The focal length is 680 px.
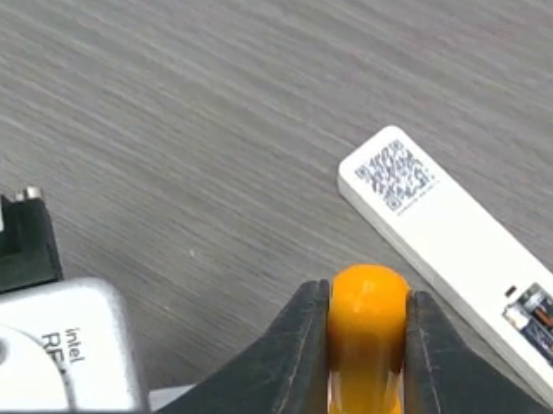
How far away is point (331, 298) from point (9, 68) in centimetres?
26.7

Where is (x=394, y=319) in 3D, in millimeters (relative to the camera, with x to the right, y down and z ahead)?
(22, 21, 124)

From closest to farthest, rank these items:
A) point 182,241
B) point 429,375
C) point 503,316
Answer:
point 429,375 → point 503,316 → point 182,241

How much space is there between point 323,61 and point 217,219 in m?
0.096

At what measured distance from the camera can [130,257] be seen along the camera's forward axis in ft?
0.987

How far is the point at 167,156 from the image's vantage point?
0.319 meters

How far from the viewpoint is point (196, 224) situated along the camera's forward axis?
0.305 meters

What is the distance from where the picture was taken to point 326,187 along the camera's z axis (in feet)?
1.010

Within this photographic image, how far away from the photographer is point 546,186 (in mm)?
301

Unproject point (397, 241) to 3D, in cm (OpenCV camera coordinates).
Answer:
(5.1, 1.5, 28.2)

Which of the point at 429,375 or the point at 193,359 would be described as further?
the point at 193,359

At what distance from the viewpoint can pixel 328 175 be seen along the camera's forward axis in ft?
1.017

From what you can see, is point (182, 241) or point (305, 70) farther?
point (305, 70)

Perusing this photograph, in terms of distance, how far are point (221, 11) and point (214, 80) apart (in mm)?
41

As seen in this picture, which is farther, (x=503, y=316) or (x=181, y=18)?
(x=181, y=18)

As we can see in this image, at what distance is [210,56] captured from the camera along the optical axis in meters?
0.340

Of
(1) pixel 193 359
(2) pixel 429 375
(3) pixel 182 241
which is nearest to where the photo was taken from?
(2) pixel 429 375

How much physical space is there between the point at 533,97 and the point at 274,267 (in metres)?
0.151

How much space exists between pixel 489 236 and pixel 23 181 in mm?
205

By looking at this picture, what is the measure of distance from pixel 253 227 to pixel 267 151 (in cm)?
3.8

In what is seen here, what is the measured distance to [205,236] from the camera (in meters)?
0.302

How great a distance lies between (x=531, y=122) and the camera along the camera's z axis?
0.315 metres

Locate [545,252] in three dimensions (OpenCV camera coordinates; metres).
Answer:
(0.119, 0.020, 0.288)
